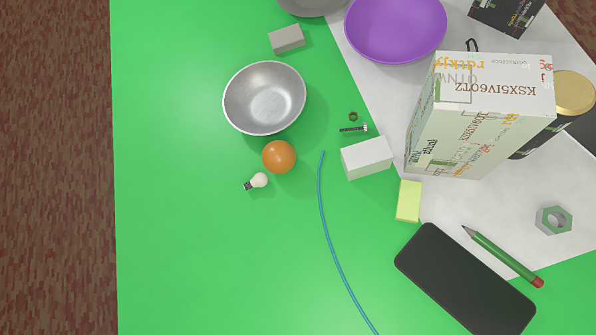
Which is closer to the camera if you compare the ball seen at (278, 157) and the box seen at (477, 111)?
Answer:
the box
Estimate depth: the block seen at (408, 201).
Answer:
44.4 centimeters
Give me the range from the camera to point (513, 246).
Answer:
42.2 centimeters
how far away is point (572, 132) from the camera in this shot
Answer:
45.0 centimeters
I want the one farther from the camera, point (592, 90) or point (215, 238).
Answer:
point (215, 238)
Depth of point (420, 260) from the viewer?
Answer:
42.4 centimeters
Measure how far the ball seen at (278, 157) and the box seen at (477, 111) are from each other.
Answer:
24.7 centimeters
